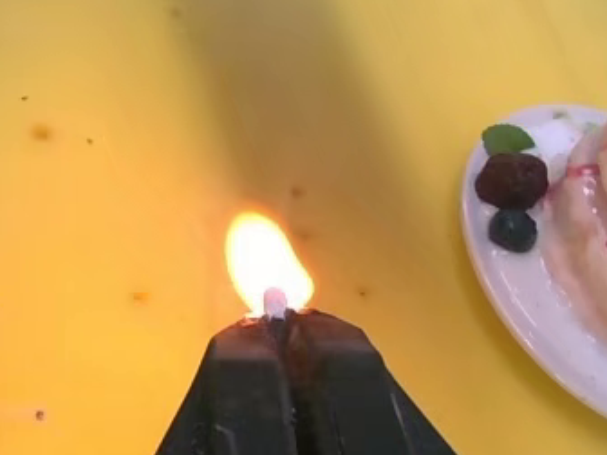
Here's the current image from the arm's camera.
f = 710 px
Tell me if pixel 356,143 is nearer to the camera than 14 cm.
no

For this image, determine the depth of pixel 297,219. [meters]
about 0.207 m

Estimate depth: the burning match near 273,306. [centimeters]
about 10.1 cm

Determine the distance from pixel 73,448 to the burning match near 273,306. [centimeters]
about 8.1 cm

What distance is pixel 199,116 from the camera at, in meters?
about 0.214 m

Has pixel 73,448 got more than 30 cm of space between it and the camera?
no

